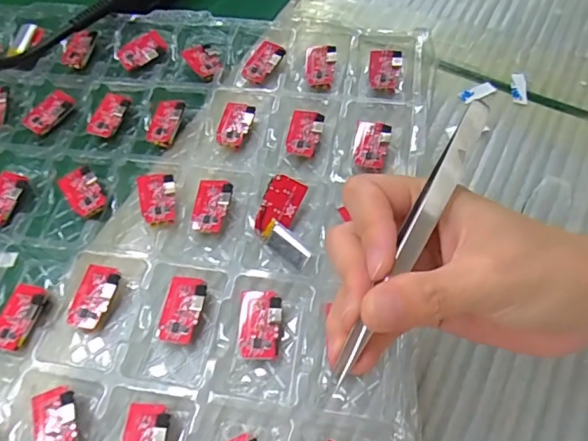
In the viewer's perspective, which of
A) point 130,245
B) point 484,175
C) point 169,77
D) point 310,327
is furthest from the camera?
point 169,77

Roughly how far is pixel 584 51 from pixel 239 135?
0.263 m

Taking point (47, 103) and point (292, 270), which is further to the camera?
point (47, 103)

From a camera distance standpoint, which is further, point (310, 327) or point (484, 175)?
point (484, 175)

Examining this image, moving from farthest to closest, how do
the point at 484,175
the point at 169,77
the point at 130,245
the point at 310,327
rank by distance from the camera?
the point at 169,77 → the point at 484,175 → the point at 130,245 → the point at 310,327

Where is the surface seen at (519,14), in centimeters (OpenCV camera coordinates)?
(17.3, -15.8, 38.1)

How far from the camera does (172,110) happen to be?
0.331 metres

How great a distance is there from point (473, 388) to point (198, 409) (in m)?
0.134

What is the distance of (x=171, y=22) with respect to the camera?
1.231ft

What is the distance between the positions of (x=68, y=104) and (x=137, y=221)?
11.7 cm

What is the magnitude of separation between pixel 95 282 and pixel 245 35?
8.53 inches

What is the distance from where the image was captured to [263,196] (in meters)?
0.290

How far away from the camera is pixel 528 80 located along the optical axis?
35.0cm

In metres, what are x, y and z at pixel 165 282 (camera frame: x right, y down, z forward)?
(-0.072, 0.035, 0.275)

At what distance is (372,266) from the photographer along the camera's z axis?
175 millimetres

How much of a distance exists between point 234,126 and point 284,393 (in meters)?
0.172

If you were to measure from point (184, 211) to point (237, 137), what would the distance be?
0.063 meters

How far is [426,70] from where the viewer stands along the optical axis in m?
0.362

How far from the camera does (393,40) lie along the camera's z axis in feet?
1.184

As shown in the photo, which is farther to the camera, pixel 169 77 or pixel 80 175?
pixel 169 77

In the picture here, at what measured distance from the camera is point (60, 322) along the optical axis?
0.877ft

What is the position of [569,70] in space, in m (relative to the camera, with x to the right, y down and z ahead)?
(0.199, -0.108, 0.358)

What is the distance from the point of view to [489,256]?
0.177 m
